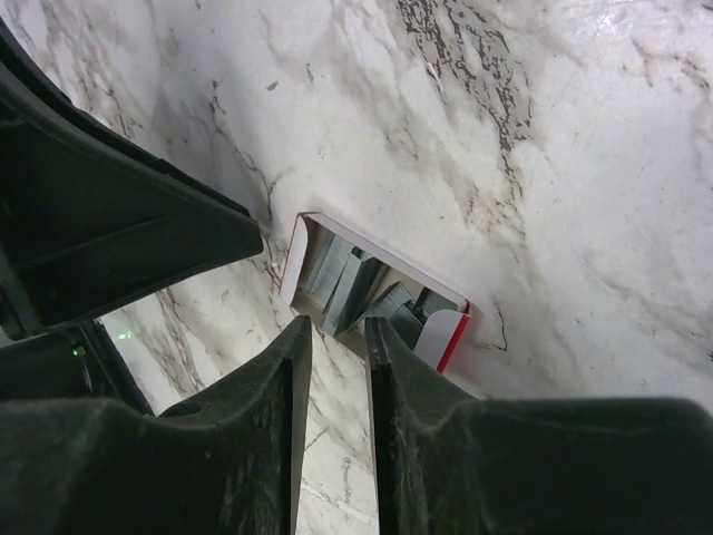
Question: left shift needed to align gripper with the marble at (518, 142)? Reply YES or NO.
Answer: NO

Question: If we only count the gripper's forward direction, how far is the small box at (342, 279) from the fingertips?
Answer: ~1.8 cm

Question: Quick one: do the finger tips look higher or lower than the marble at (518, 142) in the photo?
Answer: lower

